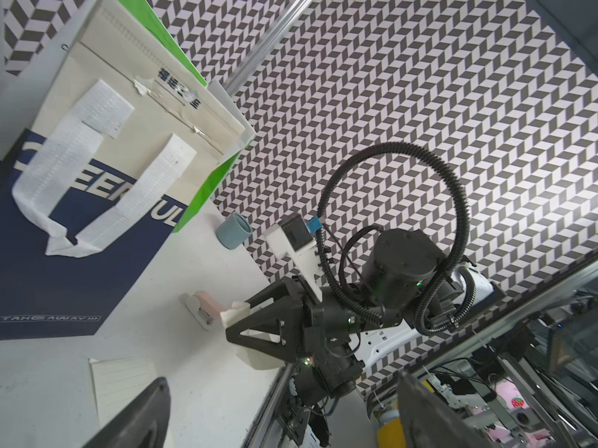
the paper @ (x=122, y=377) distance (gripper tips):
27.2cm
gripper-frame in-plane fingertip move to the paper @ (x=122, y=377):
left by 17.1cm and down by 17.0cm
